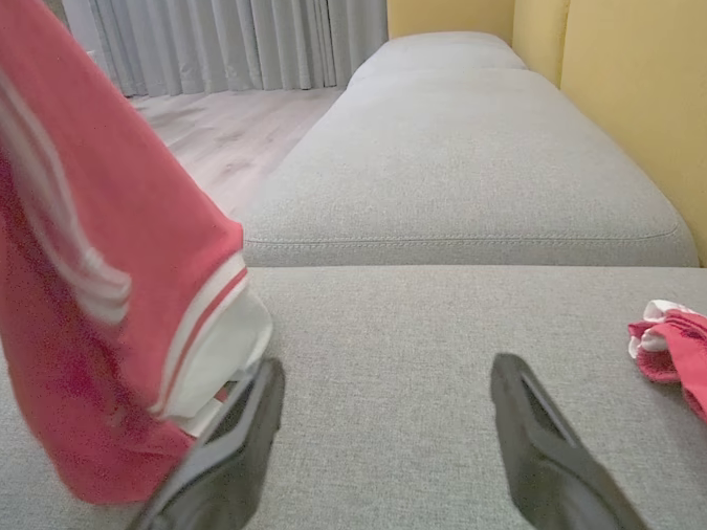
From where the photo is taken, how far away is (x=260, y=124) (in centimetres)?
279.3

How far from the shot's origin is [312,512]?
0.207 metres

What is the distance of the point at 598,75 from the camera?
42.59 inches

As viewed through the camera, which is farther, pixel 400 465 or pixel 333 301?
pixel 333 301

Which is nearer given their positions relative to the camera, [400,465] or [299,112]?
[400,465]

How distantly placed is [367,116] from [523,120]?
0.903 ft

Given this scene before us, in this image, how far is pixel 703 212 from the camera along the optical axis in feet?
1.937

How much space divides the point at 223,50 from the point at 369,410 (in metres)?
3.913

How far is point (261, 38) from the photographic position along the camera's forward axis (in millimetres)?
3681

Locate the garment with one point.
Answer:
[54,225]

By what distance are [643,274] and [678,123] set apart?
1.331 feet

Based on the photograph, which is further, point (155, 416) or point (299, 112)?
point (299, 112)

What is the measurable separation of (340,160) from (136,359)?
56.4 cm

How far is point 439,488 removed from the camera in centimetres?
21.2

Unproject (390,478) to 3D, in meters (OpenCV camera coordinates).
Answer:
(0.016, 0.095, 0.219)

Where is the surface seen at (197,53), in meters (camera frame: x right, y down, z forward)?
(-1.070, -1.441, 3.797)

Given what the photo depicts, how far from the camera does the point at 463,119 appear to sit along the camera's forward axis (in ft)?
2.853

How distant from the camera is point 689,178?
63.5 centimetres
